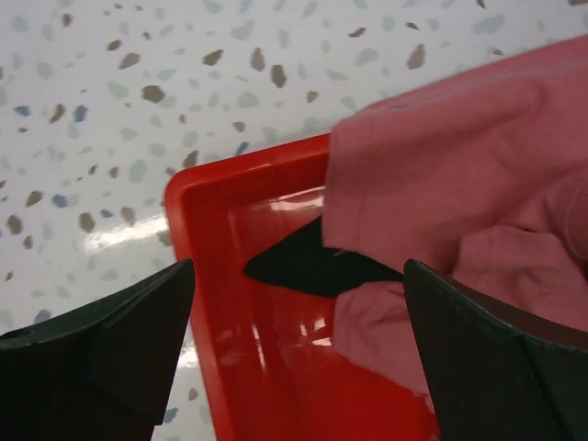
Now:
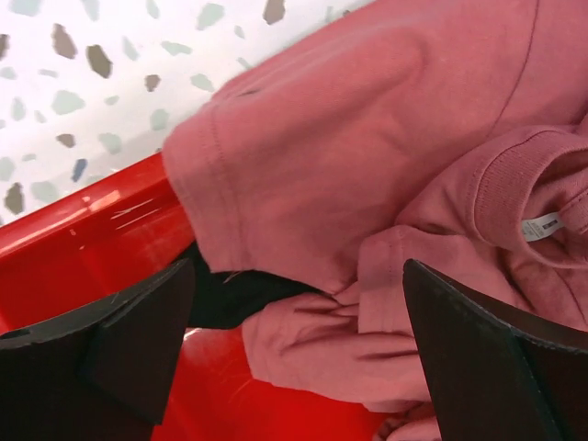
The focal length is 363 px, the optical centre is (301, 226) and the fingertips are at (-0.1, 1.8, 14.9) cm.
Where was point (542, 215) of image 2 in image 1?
out of view
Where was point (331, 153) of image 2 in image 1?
[450, 163]
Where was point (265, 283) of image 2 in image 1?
[366, 264]
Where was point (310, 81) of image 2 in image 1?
[449, 103]
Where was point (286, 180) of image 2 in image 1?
[408, 179]
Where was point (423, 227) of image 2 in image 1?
[522, 228]
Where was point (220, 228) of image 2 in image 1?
[344, 208]
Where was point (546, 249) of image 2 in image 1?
out of view
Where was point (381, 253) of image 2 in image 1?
[482, 244]
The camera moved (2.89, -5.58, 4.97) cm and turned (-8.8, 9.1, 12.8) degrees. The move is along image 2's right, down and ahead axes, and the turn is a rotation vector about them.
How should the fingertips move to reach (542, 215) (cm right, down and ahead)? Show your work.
In image 1: out of view, so can't triangulate
Estimated depth ≈ 13.9 cm
Right of the camera ≈ 9.4 cm
Down from the camera ≈ -0.4 cm
From the fingertips = (right, down, depth) - fingertips = (9.4, -0.4, 13.9) - (-0.1, 1.8, 14.9) = (9.5, -2.2, -1.0) cm
If I closed now, would that point be between the fingertips? no
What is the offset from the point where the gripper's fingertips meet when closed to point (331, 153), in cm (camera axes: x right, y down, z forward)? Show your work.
In image 1: (450, 163)
Lens distortion: small
Corrected for the turn = (450, 163) rotated by (8.8, -9.1, -12.8) degrees = (368, 83)
Parallax in y = 83 - 153 = -70 px
Pixels from centre = 83 - 226 = -143 px
Depth = (focal length * move down - pixels from centre * move ahead) / parallax = (363 * (-5.58) - (-143) * 4.97) / (-70) = (-2025.54 - (-710.71)) / (-70) = -1314.83 / (-70) = 18.8 cm
Right of the camera = (x - centre x) * depth / focal length = (331 - 301) * 18.8 / 363 = 1.6 cm
Down from the camera = (y - centre y) * depth / focal length = (153 - 226) * 18.8 / 363 = -3.8 cm
From the fingertips = (right, down, depth) - fingertips = (1.6, -3.8, 18.8) - (-0.1, 1.8, 14.9) = (1.7, -5.6, 3.9) cm
If I closed now, would that point be between the fingertips? no
